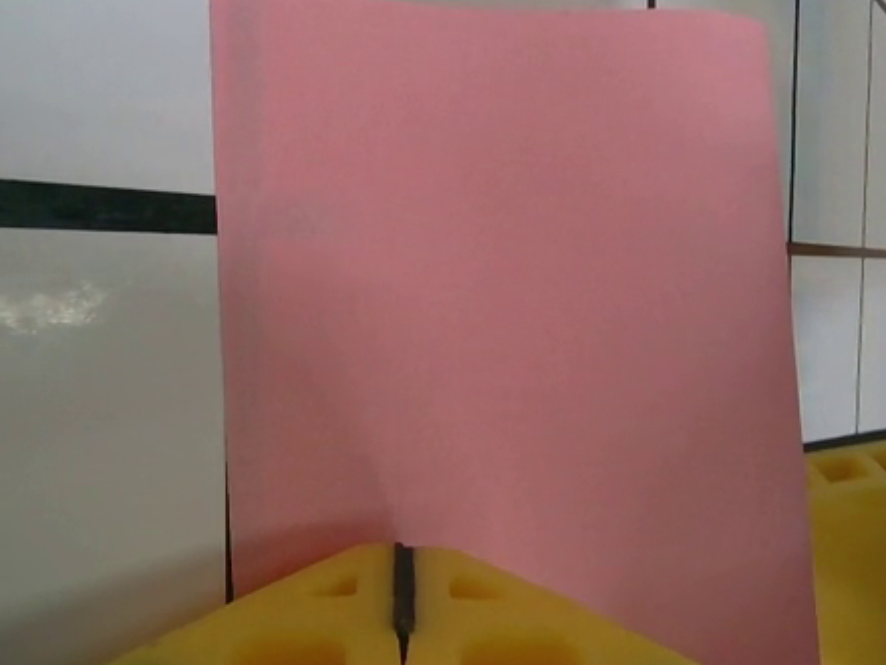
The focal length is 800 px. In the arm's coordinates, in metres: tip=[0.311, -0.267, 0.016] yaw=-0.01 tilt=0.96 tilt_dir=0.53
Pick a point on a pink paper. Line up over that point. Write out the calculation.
Pink paper: at (502, 242)
Going straight down, the gripper lands at: (358, 572)
Gap right in the image ≈ 0.023 m
Gap up in the image ≈ 0.041 m
Image right, in the arm's axes = (cos(yaw), sin(yaw)) = (cos(-0.01), sin(-0.01)) = (1.000, -0.010)
Image up, in the arm's axes = (-sin(yaw), cos(yaw)) = (0.010, 1.000)
Move = gap right × image right + gap up × image up = 0.023 × (1.000, -0.010) + 0.041 × (0.010, 1.000) = (0.023, 0.041) m
Target = tip + move = (0.311, -0.267) + (0.023, 0.041) = (0.334, -0.226) m
Length of the move = √(0.023² + 0.041²) = 0.047 m
Lined up before the move (within 0.02 m)? 0.047 ≥ 0.02, so no
